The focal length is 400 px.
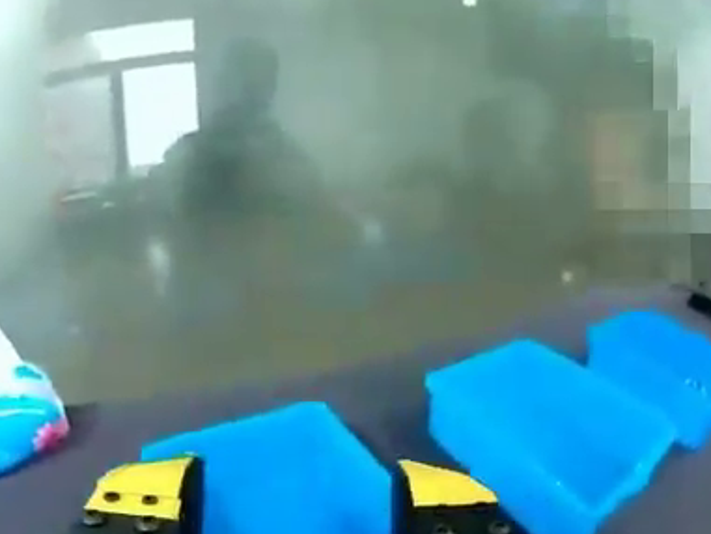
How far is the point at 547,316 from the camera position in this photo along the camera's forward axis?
19.46 inches

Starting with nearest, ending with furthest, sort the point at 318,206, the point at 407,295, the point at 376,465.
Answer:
1. the point at 376,465
2. the point at 318,206
3. the point at 407,295

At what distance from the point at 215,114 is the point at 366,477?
0.293 m

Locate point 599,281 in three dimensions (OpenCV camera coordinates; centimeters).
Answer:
(42.0, 1.5, 58.4)

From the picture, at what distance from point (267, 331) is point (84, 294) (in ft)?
0.586

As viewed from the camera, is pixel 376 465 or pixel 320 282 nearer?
pixel 376 465

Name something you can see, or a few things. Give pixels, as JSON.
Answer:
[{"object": "frosted glass wall", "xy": [310, 144]}]

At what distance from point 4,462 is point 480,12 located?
24.96 inches

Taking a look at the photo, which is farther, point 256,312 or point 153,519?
point 256,312

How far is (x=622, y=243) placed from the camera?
59.2cm

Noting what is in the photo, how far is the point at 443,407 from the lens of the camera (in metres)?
0.260

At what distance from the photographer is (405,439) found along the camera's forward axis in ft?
0.921

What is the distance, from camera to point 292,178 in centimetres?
34.4

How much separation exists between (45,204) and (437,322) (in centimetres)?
42.5

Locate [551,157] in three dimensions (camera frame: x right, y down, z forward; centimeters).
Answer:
(26.2, -14.6, 46.8)

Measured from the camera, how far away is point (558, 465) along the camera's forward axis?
195mm

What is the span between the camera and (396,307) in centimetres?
42.6

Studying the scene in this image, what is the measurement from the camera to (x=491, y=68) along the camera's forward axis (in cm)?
39.9
